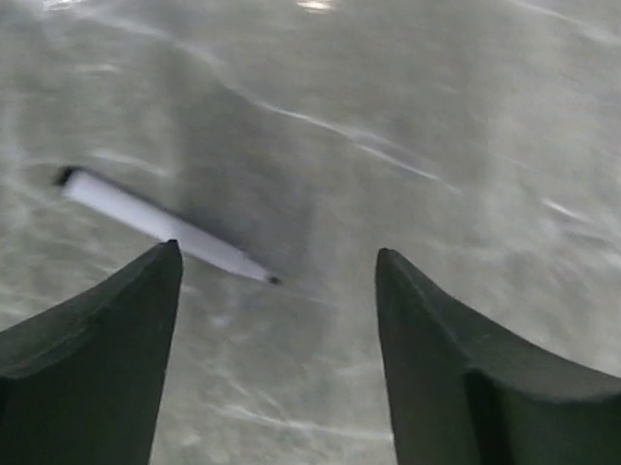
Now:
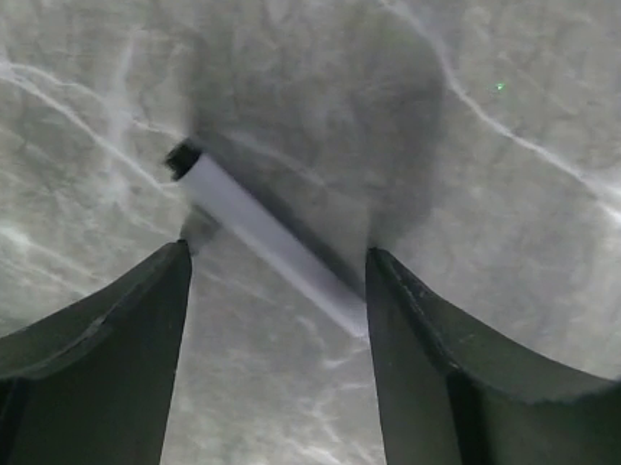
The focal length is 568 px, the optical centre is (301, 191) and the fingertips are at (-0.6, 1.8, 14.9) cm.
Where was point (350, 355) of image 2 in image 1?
[231, 310]
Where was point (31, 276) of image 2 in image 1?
out of view
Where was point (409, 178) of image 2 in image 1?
[226, 157]
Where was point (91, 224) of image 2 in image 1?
[8, 249]
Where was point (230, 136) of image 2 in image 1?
[95, 154]
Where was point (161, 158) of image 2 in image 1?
[48, 182]
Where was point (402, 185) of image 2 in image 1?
[222, 163]
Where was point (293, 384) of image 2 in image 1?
[194, 348]
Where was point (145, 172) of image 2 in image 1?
[39, 196]
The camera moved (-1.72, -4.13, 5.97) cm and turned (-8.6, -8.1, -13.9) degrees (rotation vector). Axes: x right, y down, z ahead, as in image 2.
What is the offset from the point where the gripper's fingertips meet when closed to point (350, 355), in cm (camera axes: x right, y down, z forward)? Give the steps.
Match in image 1: (231, 310)
Lens distortion: small
Corrected for the turn = (231, 310) rotated by (8.6, 8.1, 13.9) degrees = (296, 213)
Parallax in y = 213 - 355 = -142 px
Pixels from centre = 213 - 191 = 22 px
Depth = (focal length × move down - pixels from centre × move ahead) / parallax = (568 × (-4.13) - 22 × 5.97) / (-142) = (-2345.84 - 131.34) / (-142) = -2477.18 / (-142) = 17.4 cm
Right of the camera = (x - centre x) × depth / focal length = (350 - 301) × 17.4 / 568 = 1.5 cm
Down from the camera = (y - centre y) × depth / focal length = (355 - 191) × 17.4 / 568 = 5.0 cm
Offset = (right, down, depth) - fingertips = (1.5, 5.0, 17.4) - (-0.6, 1.8, 14.9) = (2.1, 3.2, 2.5) cm
Between the fingers? no
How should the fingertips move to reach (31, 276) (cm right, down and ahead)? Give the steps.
Match in image 1: out of view, so can't triangulate
Depth ≈ 16.5 cm
Right of the camera = (x - centre x) × depth / focal length = (31 - 301) × 16.5 / 568 = -7.8 cm
Down from the camera = (y - centre y) × depth / focal length = (276 - 191) × 16.5 / 568 = 2.5 cm
Offset = (right, down, depth) - fingertips = (-7.8, 2.5, 16.5) - (-0.6, 1.8, 14.9) = (-7.2, 0.7, 1.6) cm
Between the fingers? no
